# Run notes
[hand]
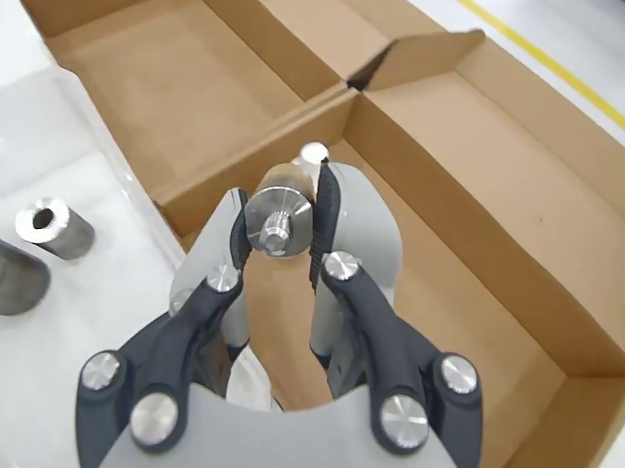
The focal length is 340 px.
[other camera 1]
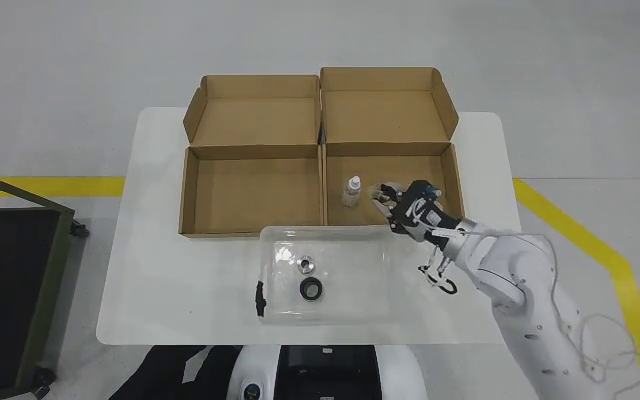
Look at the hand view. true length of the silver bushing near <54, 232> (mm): 59
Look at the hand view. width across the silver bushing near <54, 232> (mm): 36
